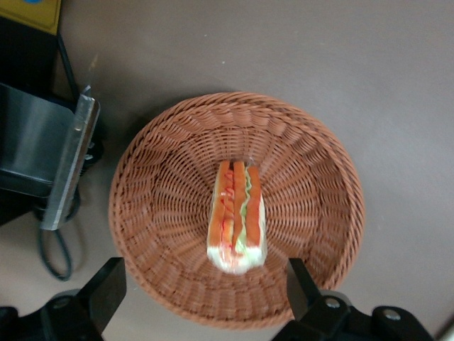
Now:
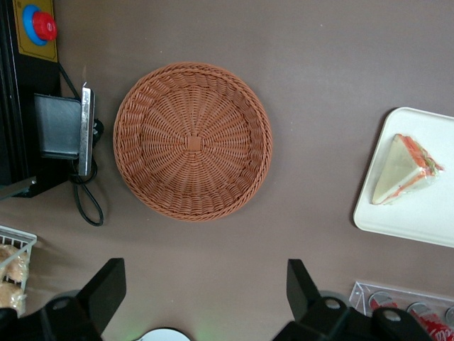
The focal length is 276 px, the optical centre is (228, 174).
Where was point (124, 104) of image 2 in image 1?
[145, 134]
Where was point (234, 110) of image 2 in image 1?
[308, 181]
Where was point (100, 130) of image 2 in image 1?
[97, 154]
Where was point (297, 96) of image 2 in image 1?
[405, 184]
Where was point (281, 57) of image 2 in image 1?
[403, 121]
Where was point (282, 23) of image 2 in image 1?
[424, 72]
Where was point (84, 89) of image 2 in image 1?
[83, 97]
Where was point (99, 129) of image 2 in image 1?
[96, 154]
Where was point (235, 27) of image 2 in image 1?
[349, 57]
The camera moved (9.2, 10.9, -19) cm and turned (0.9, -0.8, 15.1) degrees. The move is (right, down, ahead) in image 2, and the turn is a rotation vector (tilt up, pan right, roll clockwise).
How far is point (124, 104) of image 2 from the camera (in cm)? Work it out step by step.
In image 1: (145, 134)
Lens distortion: small
Corrected for the turn = (145, 134) rotated by (-0.9, 0.8, -15.1) degrees = (142, 161)
Parallax in y = 161 - 104 = 57 px
Pixels from centre = 161 - 174 = -13 px
Depth = (focal length * move down - pixels from centre * move ahead) / parallax = (276 * 10.9 - (-13) * (-19)) / 57 = (3008.4 - 247) / 57 = 2761.4 / 57 = 48.4 cm
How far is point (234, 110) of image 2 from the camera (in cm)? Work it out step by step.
In image 1: (308, 181)
Lens distortion: small
Corrected for the turn = (308, 181) rotated by (-0.9, 0.8, -15.1) degrees = (312, 164)
Parallax in x = 312 - 234 = 78 px
Pixels from centre = 312 - 228 = 84 px
Depth = (focal length * move right - pixels from centre * move ahead) / parallax = (276 * 9.2 - 84 * (-19)) / 78 = (2539.2 - (-1596)) / 78 = 4135.2 / 78 = 53.0 cm
